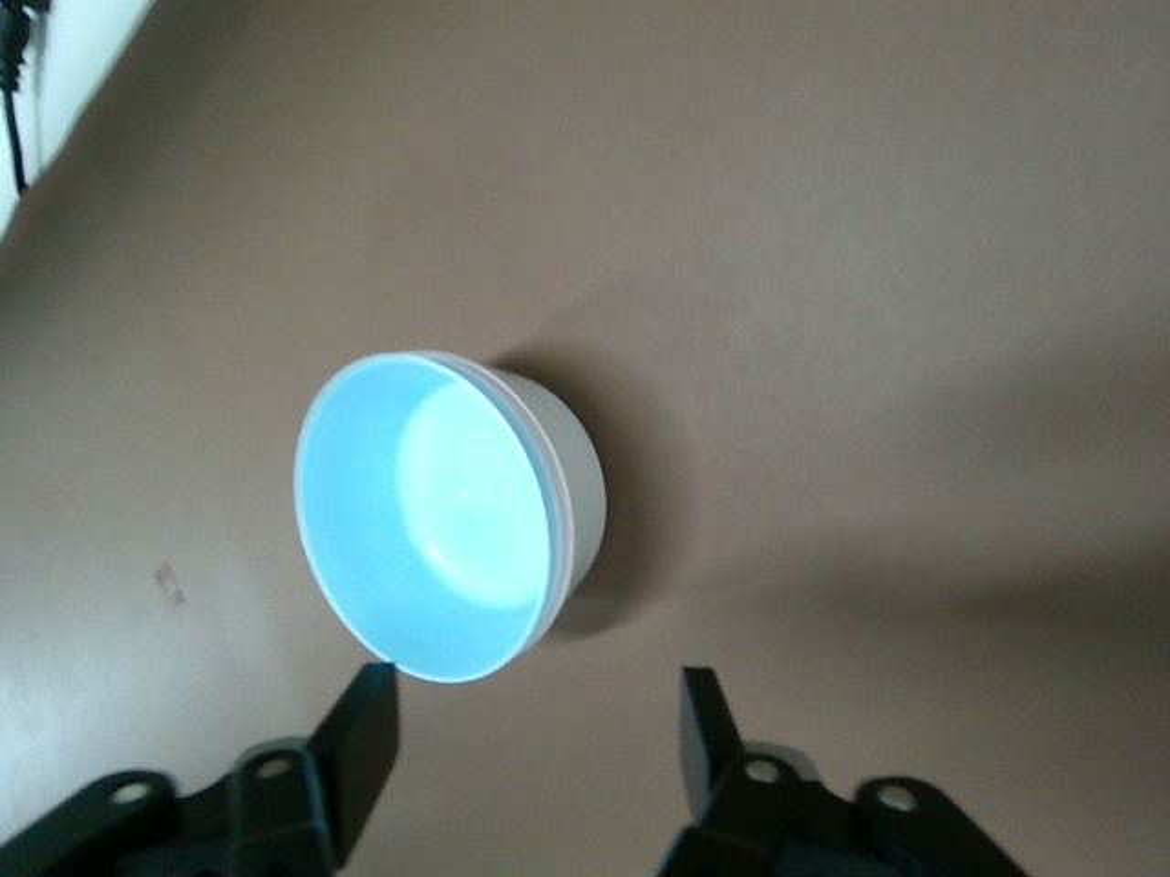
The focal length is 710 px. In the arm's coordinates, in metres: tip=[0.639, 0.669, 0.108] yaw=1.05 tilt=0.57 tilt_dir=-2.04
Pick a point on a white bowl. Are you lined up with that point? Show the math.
White bowl: pixel (585, 479)
Where the gripper would land: (720, 567)
Offset right in the image: about -0.042 m
Offset up in the image: about 0.033 m
Image right, in the arm's axes = (cos(yaw), sin(yaw)) = (cos(1.05), sin(1.05)) = (0.498, 0.867)
Image up, in the arm's axes = (-sin(yaw), cos(yaw)) = (-0.867, 0.498)
Move = offset right * image right + offset up * image up = -0.042 * (0.498, 0.867) + 0.033 * (-0.867, 0.498) = (-0.050, -0.020) m
Goal = tip + move = (0.639, 0.669) + (-0.050, -0.020) = (0.589, 0.649) m
Length of the move = sqrt((-0.050)^2 + (-0.020)^2) = 0.054 m
Lined up (within 0.02 m)? 0.054 >= 0.02, so no
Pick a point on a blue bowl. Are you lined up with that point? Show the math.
Blue bowl: pixel (432, 532)
Where the gripper would land: (720, 567)
Offset right in the image: about -0.129 m
Offset up in the image: about -0.002 m
Image right, in the arm's axes = (cos(yaw), sin(yaw)) = (cos(1.05), sin(1.05)) = (0.498, 0.867)
Image up, in the arm's axes = (-sin(yaw), cos(yaw)) = (-0.867, 0.498)
Move = offset right * image right + offset up * image up = -0.129 * (0.498, 0.867) + (-0.002) * (-0.867, 0.498) = (-0.063, -0.113) m
Goal = tip + move = (0.639, 0.669) + (-0.063, -0.113) = (0.576, 0.556) m
Length of the move = sqrt((-0.063)^2 + (-0.113)^2) = 0.129 m
Lined up (within 0.02 m)? 0.129 >= 0.02, so no
